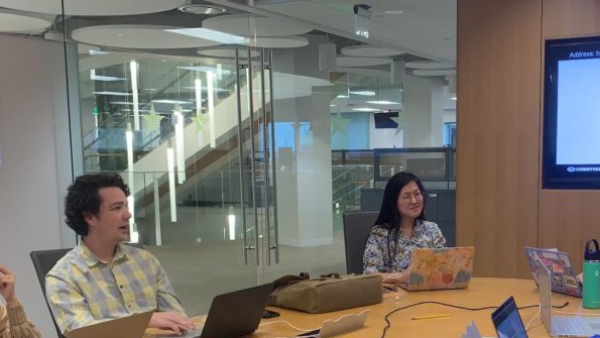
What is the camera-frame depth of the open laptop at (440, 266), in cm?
367.0
